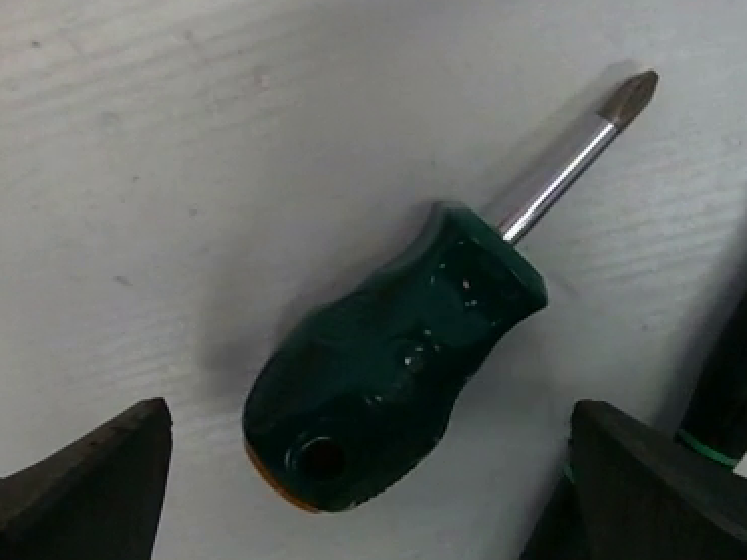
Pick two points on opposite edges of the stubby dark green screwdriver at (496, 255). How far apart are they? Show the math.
True size ≈ 9.6 cm
Edge pixels: (269, 483), (647, 105)
Size in pixels = √((647 - 269)² + (483 - 105)²) = 535 px
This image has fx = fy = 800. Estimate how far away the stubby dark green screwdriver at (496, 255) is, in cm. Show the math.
Distance from the camera = focal length · true size / size in pixels = 800 · 9.6 / 535 = 14.4 cm
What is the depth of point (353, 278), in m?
0.158
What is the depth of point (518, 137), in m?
0.148
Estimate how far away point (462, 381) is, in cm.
14.0
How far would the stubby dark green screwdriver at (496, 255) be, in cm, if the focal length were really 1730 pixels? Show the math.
Distance from the camera = focal length · true size / size in pixels = 1730 · 9.6 / 535 = 31.0 cm
